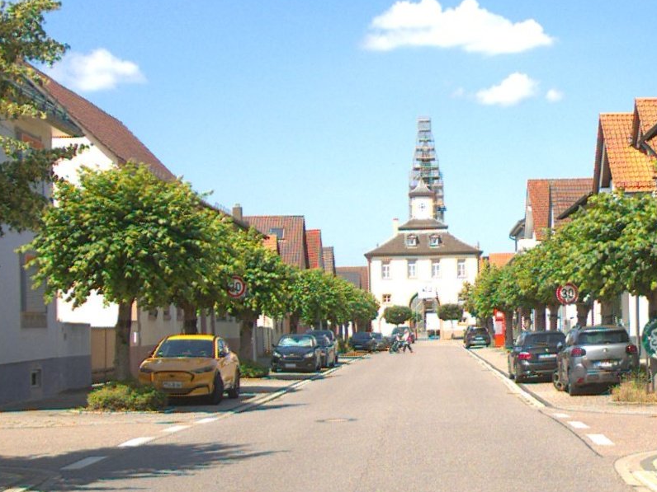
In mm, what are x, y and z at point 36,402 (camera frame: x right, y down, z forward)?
(-7003, 3641, 33073)

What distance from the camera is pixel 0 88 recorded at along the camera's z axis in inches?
580

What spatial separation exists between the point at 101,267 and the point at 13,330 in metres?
5.46

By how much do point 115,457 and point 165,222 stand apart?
35.2 feet

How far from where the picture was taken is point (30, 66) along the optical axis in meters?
15.4

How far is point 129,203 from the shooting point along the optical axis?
28357mm

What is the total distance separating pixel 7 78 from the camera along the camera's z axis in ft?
47.2

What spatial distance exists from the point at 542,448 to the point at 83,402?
18218 millimetres

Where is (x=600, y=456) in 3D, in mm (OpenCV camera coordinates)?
(3314, 2455, 15947)

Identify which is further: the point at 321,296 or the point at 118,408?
the point at 321,296

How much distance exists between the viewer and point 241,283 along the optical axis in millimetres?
38358

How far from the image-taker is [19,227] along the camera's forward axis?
49.0 feet

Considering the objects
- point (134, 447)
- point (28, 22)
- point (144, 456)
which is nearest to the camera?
point (28, 22)

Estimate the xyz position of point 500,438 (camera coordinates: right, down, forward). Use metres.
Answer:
(2.44, 2.60, 18.76)

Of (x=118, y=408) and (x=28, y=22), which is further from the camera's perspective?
(x=118, y=408)

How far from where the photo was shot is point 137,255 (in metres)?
28.1

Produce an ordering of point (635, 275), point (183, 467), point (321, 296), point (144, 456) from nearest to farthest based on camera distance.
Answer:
point (183, 467)
point (144, 456)
point (635, 275)
point (321, 296)

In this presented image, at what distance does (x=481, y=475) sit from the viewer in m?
14.4

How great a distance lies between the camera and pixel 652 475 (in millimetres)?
14086

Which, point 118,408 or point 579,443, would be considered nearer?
point 579,443

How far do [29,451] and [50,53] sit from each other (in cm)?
666

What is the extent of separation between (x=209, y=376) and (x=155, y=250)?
492 cm

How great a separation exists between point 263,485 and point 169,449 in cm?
507
